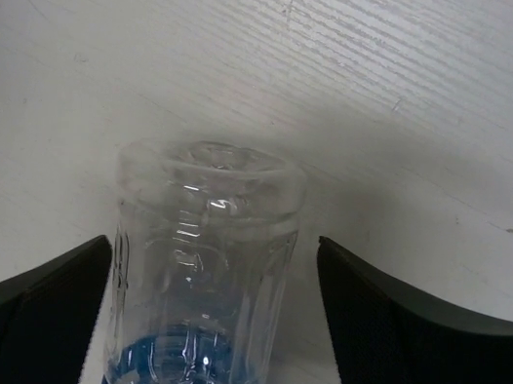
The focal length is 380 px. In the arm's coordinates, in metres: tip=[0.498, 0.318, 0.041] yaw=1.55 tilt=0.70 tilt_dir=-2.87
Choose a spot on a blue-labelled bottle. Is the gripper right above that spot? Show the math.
Blue-labelled bottle: pixel (205, 283)
Where the gripper would land: (215, 241)
Offset right in the picture ~ -0.003 m
Offset up in the picture ~ -0.016 m
Picture right, in the arm's axes = (cos(yaw), sin(yaw)) = (cos(1.55), sin(1.55)) = (0.021, 1.000)
Picture up, in the arm's axes = (-sin(yaw), cos(yaw)) = (-1.000, 0.021)
Move = offset right * picture right + offset up * picture up = -0.003 * (0.021, 1.000) + (-0.016) * (-1.000, 0.021) = (0.016, -0.003) m
Target = tip + move = (0.498, 0.318) + (0.016, -0.003) = (0.514, 0.315) m
Distance to move = sqrt(0.016**2 + (-0.003)**2) = 0.016 m
Lined up (within 0.02 m)? 0.016 < 0.02, so yes
